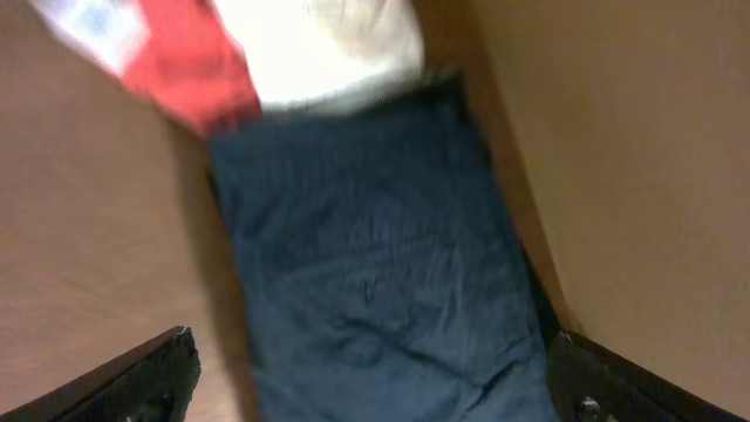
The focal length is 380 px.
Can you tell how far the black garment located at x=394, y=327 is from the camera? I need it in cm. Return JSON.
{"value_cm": 28.4}
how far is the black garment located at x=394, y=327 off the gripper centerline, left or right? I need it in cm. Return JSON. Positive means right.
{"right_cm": 1.6}
